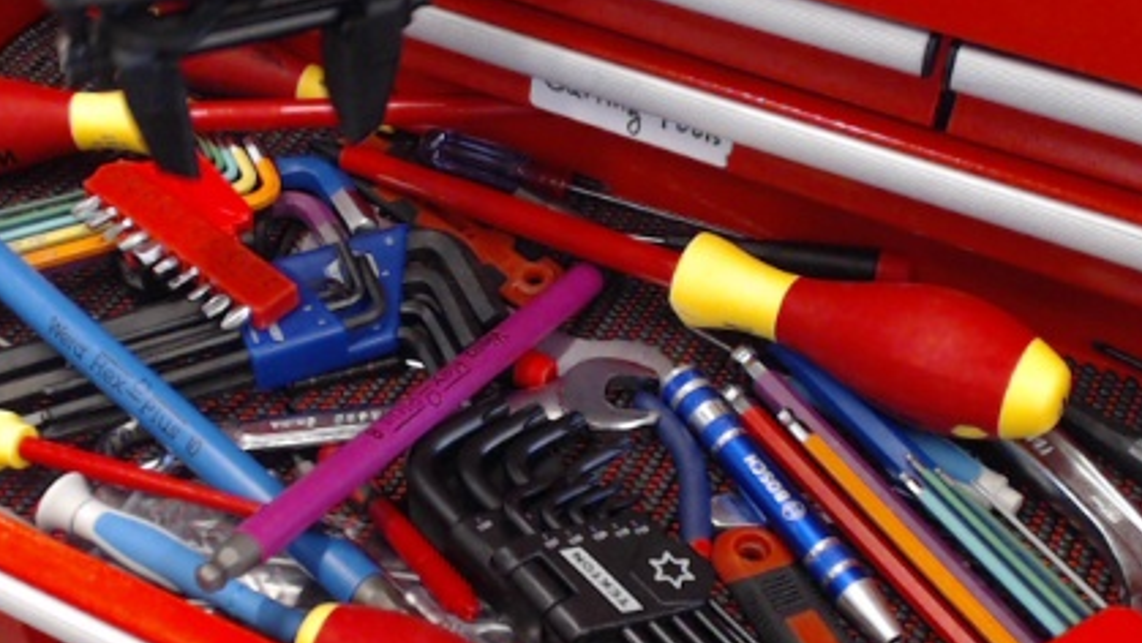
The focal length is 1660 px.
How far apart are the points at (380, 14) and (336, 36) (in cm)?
2.9
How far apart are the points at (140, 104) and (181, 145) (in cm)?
2.1
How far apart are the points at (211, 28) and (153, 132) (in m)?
0.032
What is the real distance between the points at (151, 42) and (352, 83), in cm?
6.1
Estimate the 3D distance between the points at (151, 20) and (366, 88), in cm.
6.1
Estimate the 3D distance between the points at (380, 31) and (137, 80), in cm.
6.6
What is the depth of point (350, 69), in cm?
46.0
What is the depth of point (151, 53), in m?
0.423
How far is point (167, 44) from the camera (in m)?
0.429
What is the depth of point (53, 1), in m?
0.411
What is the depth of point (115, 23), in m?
0.422
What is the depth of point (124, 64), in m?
0.422
